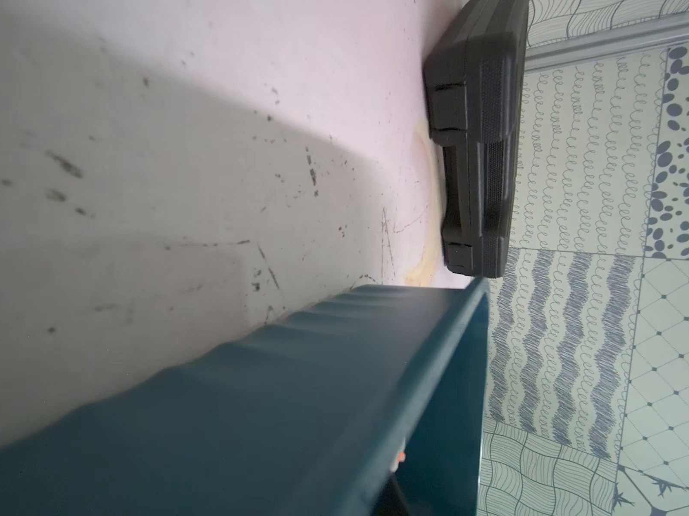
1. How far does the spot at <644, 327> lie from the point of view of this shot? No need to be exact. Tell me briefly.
About 50 cm.
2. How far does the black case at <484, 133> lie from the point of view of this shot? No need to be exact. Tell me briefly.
About 23 cm.
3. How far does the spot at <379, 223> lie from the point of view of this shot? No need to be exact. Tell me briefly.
About 18 cm.
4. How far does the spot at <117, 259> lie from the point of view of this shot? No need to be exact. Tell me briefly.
About 6 cm.
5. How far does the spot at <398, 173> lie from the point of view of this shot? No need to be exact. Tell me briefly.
About 20 cm.
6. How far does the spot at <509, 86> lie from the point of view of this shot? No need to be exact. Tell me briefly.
About 21 cm.
